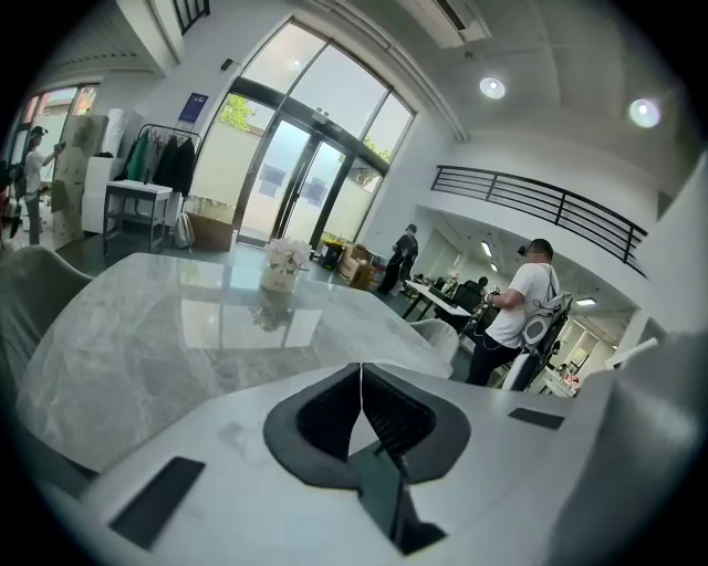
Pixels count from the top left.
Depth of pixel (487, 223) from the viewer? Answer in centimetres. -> 272.5 centimetres
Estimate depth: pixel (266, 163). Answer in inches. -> 88.2 inches
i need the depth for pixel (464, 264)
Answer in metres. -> 6.537 metres
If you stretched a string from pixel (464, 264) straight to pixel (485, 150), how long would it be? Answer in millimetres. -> 4717 millimetres
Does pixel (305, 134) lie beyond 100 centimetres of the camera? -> yep
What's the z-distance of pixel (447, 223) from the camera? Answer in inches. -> 201.7 inches
